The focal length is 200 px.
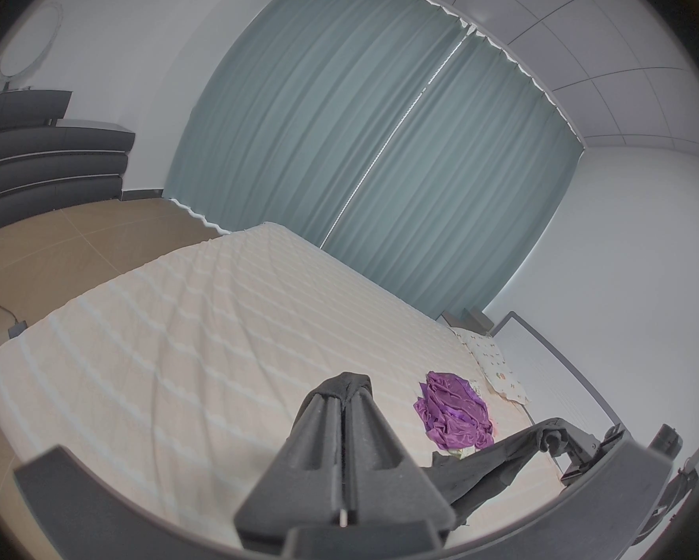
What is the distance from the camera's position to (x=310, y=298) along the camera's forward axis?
737 mm

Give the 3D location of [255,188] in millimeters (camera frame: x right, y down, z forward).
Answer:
(-766, -750, 1496)

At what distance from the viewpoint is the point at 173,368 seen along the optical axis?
0.842ft

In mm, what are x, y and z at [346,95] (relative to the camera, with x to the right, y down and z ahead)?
(-12, -1377, 1216)

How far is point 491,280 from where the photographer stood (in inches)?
69.53

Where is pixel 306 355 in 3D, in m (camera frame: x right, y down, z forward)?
(-0.107, 0.188, 0.488)

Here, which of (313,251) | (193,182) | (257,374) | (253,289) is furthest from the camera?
(193,182)

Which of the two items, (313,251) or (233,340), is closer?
(233,340)

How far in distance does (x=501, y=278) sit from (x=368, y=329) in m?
1.727

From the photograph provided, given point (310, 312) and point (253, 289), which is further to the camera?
point (310, 312)

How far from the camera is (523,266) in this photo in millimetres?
1629

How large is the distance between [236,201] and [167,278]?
4.676ft

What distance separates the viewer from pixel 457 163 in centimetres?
138.0

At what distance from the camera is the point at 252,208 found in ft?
5.110

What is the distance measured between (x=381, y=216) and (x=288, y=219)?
2.427ft

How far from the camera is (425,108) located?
1.232 m

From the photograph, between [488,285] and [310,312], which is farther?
[488,285]

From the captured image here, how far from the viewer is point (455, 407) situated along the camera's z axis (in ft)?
1.678

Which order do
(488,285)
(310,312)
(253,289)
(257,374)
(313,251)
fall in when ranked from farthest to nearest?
(488,285) > (313,251) > (310,312) > (253,289) > (257,374)

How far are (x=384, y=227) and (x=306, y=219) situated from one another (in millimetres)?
626

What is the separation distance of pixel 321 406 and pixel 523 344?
1.858 metres

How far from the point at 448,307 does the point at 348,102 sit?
1.966 meters

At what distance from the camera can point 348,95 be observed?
1216 millimetres
